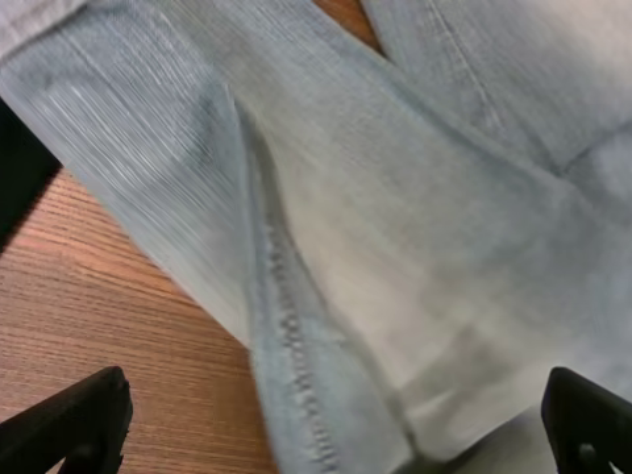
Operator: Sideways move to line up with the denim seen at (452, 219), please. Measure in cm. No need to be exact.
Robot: 6 cm right.
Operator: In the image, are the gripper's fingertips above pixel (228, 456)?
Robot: Yes.
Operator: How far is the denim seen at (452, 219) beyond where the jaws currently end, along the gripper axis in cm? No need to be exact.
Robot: 14 cm.
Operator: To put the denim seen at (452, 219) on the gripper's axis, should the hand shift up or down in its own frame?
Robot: Down.
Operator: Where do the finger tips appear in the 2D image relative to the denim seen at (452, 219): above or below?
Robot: Below.
